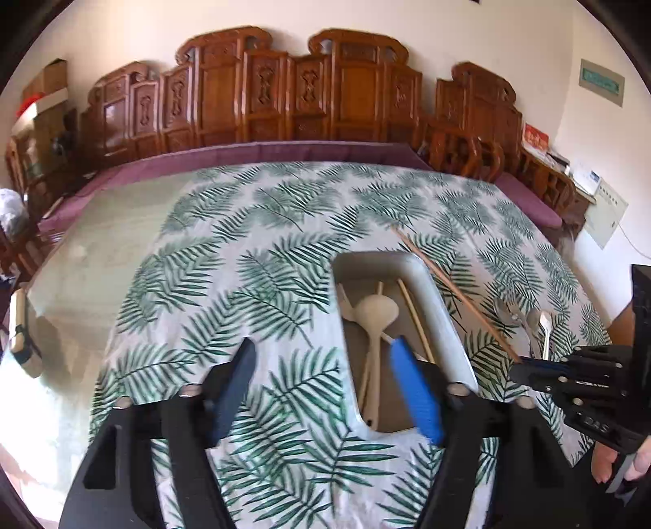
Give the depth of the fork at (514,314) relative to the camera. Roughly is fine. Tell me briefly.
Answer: Approximately 317 millimetres.
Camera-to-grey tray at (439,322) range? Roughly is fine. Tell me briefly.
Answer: 263 millimetres.
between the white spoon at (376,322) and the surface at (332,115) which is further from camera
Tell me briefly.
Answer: The surface at (332,115) lies farther out.
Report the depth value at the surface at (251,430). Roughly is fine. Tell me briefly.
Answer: Close to 201 millimetres.
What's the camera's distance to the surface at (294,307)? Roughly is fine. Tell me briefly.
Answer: Its depth is about 308 millimetres.
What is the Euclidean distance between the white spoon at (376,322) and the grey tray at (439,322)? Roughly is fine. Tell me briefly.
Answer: Around 74 millimetres, point to point.
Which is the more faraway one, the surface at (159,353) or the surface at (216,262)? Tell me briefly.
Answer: The surface at (216,262) is the more distant one.
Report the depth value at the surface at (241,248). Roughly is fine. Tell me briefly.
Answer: Estimated at 374 millimetres.
